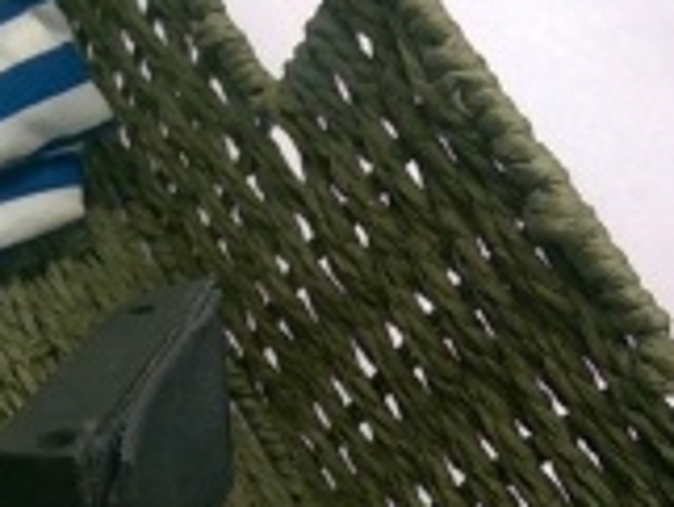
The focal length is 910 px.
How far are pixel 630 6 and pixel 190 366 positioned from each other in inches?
14.52

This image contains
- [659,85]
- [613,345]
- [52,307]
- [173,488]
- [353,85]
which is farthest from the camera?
[659,85]

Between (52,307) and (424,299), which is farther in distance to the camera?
(52,307)

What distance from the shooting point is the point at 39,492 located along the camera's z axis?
68 millimetres

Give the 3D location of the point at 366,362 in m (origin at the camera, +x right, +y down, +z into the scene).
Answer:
(0.006, 0.022, 0.180)

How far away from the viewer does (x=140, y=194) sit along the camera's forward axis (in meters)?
0.236

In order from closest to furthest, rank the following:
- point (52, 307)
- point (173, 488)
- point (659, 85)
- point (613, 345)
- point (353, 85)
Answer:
point (173, 488) → point (613, 345) → point (353, 85) → point (52, 307) → point (659, 85)

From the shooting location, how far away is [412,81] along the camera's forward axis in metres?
0.141

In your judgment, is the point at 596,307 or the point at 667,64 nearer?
the point at 596,307

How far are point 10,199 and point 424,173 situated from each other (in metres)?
0.102

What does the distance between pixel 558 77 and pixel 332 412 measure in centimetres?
20.9

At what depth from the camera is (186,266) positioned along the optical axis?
23.0 centimetres

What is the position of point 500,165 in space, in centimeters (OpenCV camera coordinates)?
(2.4, -1.3, 13.4)

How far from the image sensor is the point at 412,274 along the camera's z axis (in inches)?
6.33

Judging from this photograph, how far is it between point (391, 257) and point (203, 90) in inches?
2.50

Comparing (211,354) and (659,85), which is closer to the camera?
(211,354)

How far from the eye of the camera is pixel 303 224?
185mm

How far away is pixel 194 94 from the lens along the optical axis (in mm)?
202

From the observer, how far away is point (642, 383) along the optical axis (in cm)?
12.2

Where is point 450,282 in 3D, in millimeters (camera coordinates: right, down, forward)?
(19, 5, 152)

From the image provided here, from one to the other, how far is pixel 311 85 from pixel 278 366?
7.1 centimetres

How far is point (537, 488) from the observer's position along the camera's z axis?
5.71 inches

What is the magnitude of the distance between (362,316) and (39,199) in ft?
0.269
